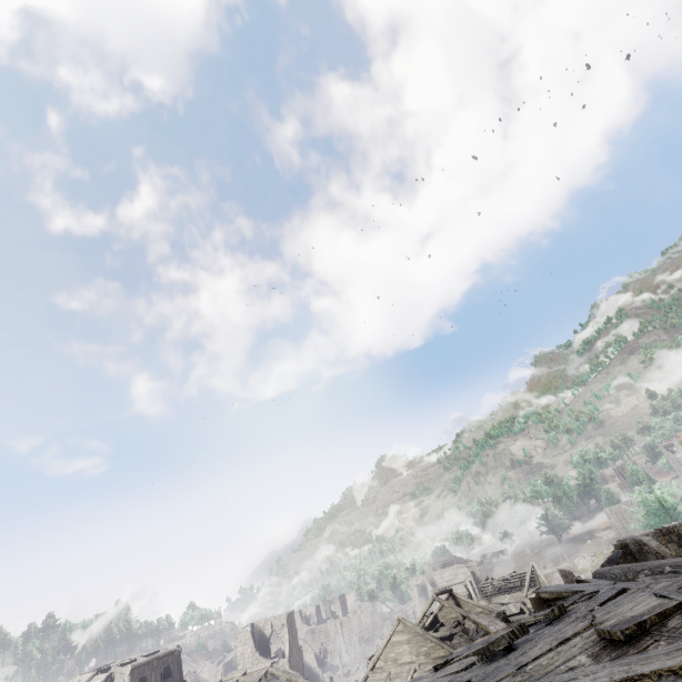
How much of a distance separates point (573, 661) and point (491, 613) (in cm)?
4433

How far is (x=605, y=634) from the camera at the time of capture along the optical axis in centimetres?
458

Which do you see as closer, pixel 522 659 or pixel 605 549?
pixel 522 659

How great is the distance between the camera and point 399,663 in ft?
96.4

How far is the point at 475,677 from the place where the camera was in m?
4.68

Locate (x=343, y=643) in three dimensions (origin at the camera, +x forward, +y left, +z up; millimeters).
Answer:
(72299, -563, -61319)

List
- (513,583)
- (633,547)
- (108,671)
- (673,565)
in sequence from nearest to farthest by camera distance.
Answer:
(673,565)
(633,547)
(108,671)
(513,583)

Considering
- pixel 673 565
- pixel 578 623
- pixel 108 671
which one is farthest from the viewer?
pixel 108 671

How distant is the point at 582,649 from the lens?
4.59 metres

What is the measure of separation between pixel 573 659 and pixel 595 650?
1.05 ft

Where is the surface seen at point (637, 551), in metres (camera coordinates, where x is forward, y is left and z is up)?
(26.02, -21.51, -15.28)

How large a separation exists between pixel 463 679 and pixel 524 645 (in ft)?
3.24

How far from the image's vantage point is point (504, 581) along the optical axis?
50021mm

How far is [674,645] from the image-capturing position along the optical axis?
3707 mm

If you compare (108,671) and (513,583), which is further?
(513,583)

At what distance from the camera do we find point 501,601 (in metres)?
45.6

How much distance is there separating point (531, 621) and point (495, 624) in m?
2.13

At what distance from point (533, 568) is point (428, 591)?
67.0ft

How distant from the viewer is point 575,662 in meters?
4.33

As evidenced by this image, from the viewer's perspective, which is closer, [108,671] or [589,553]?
[108,671]

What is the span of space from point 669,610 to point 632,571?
4.63 m

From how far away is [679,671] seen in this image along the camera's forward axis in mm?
3413

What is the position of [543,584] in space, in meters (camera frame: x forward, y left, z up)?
(46.94, -26.61, -31.97)
